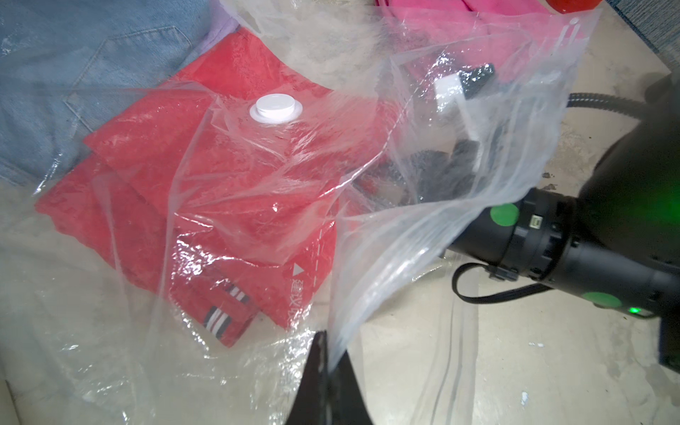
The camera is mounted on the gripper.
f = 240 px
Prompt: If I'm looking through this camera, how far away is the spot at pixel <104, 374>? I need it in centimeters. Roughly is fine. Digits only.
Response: 21

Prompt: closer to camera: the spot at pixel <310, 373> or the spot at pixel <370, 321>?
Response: spot at pixel <310, 373>

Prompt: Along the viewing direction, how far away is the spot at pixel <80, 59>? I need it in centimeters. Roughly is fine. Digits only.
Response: 24

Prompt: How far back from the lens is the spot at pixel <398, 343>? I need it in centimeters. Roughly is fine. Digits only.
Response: 23

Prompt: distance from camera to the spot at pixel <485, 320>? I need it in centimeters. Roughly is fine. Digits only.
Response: 25

